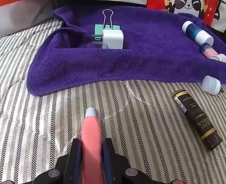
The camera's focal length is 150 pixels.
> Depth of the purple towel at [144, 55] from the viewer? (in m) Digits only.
0.167
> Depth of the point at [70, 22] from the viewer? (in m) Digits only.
0.228
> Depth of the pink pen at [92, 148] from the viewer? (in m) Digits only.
0.109
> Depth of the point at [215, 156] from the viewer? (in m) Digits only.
0.124
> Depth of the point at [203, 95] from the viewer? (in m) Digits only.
0.185
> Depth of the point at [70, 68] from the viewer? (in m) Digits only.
0.158
